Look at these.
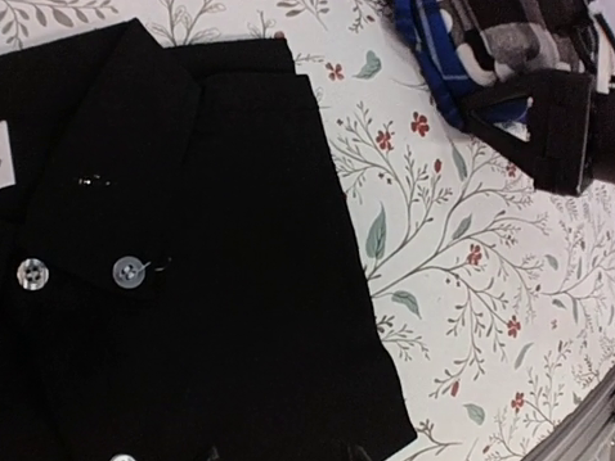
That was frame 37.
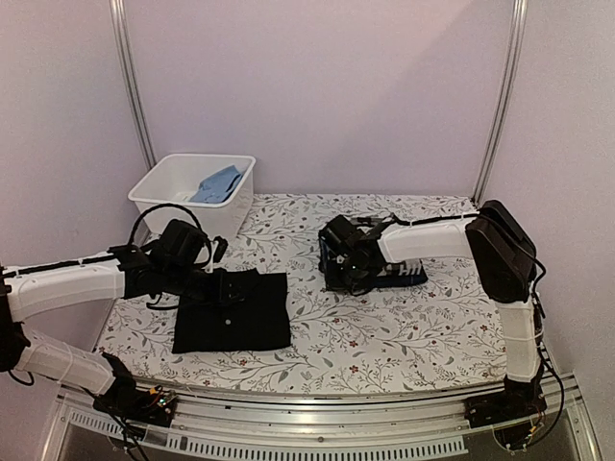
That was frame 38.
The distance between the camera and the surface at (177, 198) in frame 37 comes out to 15.8 cm.
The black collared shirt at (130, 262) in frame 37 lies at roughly 14.6 cm from the camera.
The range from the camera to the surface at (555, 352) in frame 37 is 33.9 cm.
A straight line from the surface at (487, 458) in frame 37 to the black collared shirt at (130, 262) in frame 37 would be 29.0 cm long.
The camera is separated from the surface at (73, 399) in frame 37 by 13.0 cm.
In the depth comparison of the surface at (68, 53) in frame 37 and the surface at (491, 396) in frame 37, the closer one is the surface at (68, 53) in frame 37.
